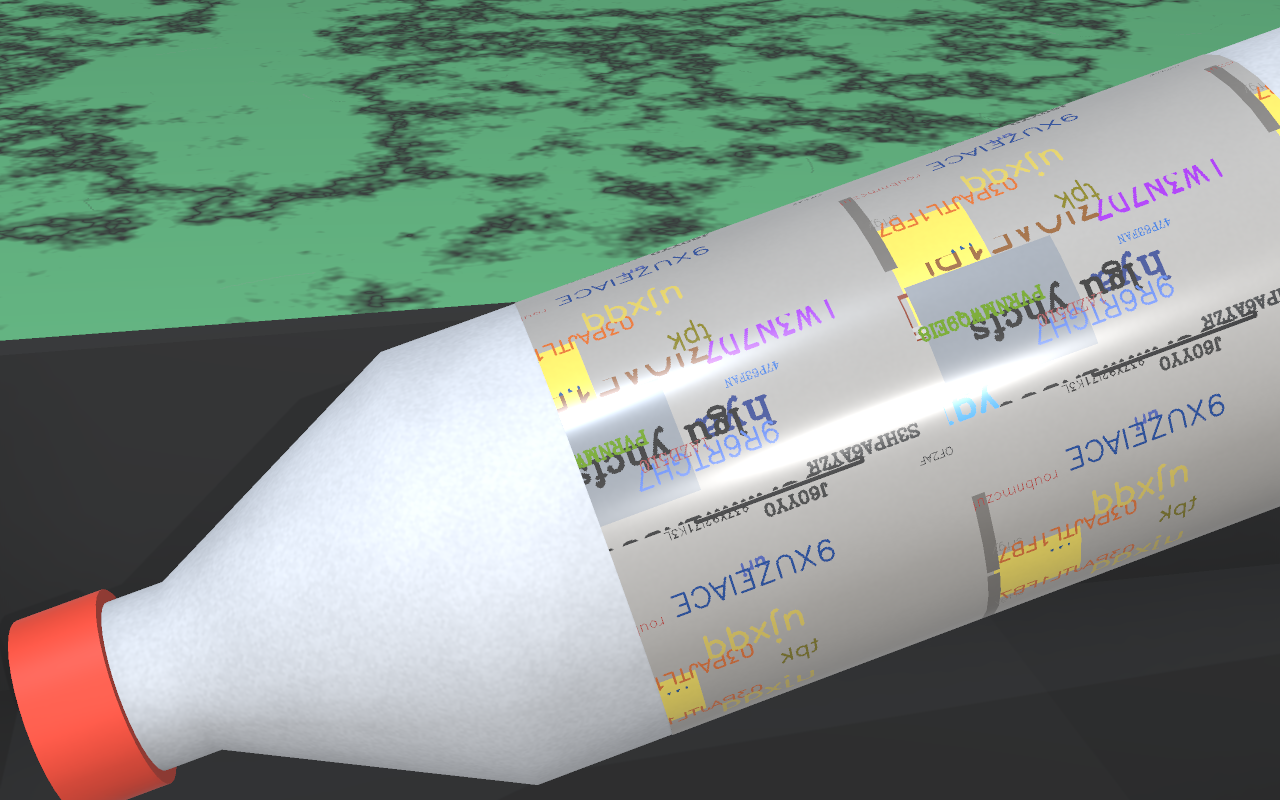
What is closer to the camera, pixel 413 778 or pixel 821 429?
pixel 821 429

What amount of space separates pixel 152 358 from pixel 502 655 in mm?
149

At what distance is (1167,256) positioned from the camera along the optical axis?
0.272 m

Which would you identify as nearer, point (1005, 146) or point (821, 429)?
point (821, 429)

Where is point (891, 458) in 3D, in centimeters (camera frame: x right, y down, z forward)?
(3.3, 0.8, 26.9)

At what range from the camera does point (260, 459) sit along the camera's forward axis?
1.314ft

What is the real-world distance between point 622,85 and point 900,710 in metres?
0.534

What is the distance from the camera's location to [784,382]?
10.60 inches

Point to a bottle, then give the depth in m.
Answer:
[727, 463], 0.267 m

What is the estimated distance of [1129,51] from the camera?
3.046 ft

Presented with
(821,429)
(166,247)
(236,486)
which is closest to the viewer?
(821,429)

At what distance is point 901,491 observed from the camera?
0.885ft

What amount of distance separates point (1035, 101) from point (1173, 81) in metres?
0.568

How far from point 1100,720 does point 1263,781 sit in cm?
3.3

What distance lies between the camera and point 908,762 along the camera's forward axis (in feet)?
1.242

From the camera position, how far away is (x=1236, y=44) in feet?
0.988

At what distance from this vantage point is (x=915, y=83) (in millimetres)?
880

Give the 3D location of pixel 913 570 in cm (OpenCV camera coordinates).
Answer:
(3.7, 2.3, 27.5)
